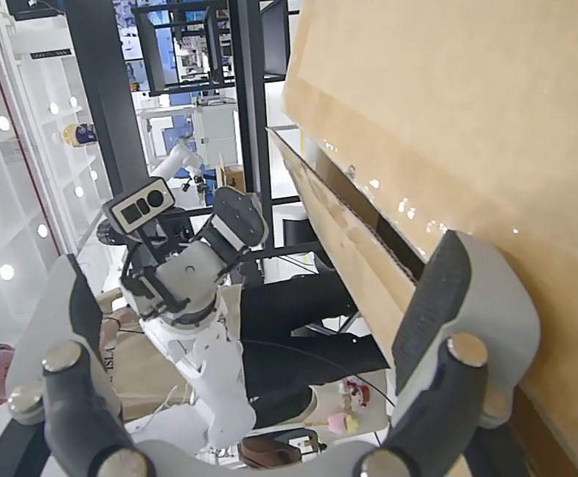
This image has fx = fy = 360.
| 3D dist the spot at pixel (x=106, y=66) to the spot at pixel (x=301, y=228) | 0.830 meters. |
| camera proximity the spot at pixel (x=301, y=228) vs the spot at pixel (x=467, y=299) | The spot at pixel (x=467, y=299). |
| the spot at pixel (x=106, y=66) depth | 0.702 meters. |
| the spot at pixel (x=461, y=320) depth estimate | 0.079 meters. |
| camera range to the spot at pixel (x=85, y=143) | 0.844 meters. |
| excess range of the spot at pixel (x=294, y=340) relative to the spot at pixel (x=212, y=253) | 0.594 meters. |
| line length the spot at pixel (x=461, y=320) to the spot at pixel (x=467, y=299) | 0.005 meters. |
